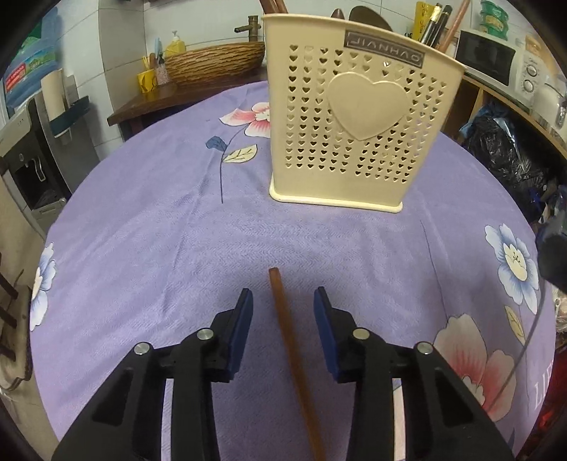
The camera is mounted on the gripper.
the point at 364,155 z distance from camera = 148 millimeters
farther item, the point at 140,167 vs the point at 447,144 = the point at 447,144
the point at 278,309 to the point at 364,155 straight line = 127 millimeters
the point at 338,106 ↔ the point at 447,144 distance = 371 millimeters
